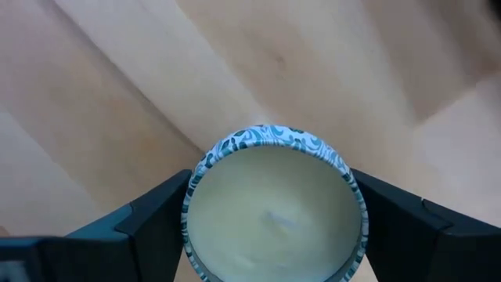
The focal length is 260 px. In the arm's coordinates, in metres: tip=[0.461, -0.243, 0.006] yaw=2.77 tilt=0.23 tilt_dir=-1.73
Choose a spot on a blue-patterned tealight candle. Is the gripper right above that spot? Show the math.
Blue-patterned tealight candle: pixel (275, 219)
Where the gripper would land: (273, 184)
Gap right in the picture ≈ -0.001 m
Gap up in the picture ≈ -0.004 m
Picture right, in the arm's axes = (cos(yaw), sin(yaw)) = (cos(2.77), sin(2.77)) = (-0.932, 0.363)
Picture up, in the arm's axes = (-sin(yaw), cos(yaw)) = (-0.363, -0.932)
Move = gap right * picture right + gap up * picture up = -0.001 * (-0.932, 0.363) + (-0.004) * (-0.363, -0.932) = (0.002, 0.003) m
New position = tip + move = (0.461, -0.243) + (0.002, 0.003) = (0.463, -0.240) m
Distance to move = sqrt(0.002^2 + 0.003^2) = 0.004 m
Lined up (within 0.02 m)? 0.004 < 0.02, so yes
